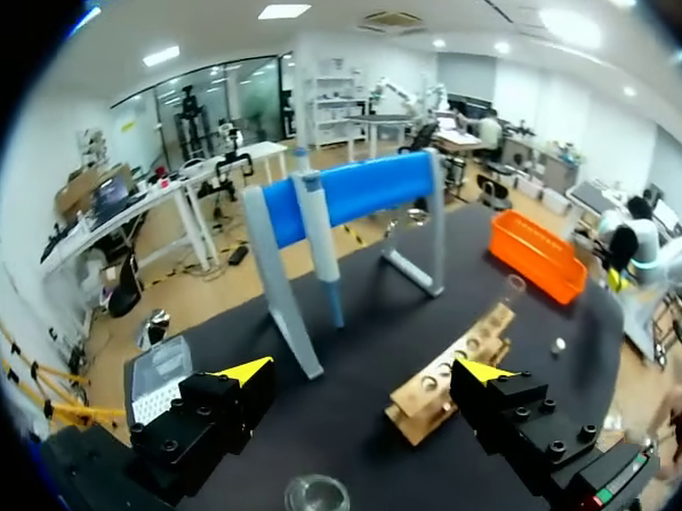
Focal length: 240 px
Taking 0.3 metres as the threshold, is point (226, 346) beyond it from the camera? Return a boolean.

True

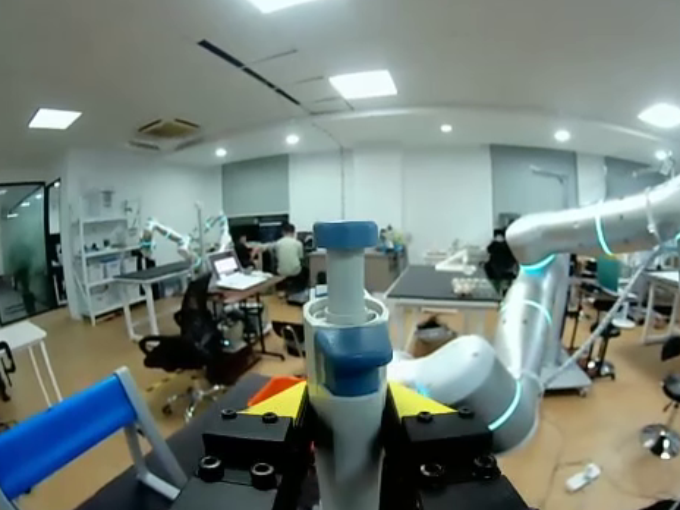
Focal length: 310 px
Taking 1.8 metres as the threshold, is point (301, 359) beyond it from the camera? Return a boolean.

True

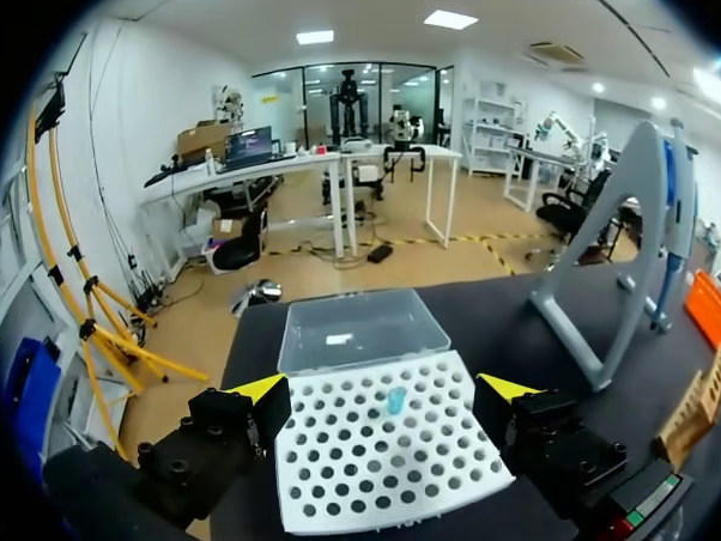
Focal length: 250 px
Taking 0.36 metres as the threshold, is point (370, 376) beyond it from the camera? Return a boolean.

False

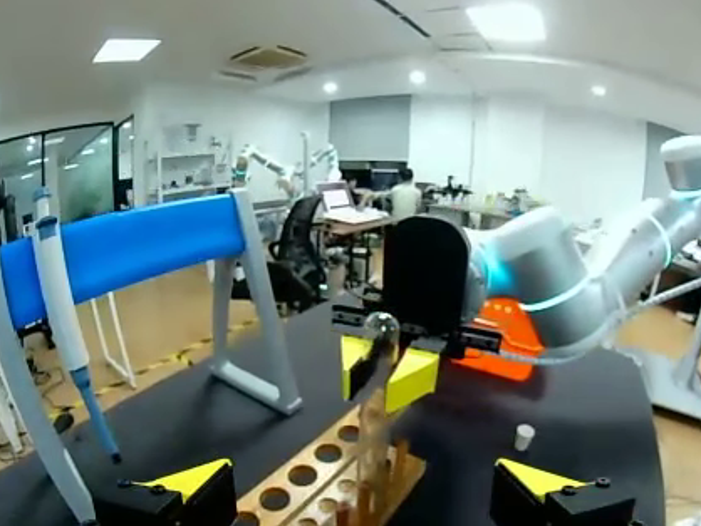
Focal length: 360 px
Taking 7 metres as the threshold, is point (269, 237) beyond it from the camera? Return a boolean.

False

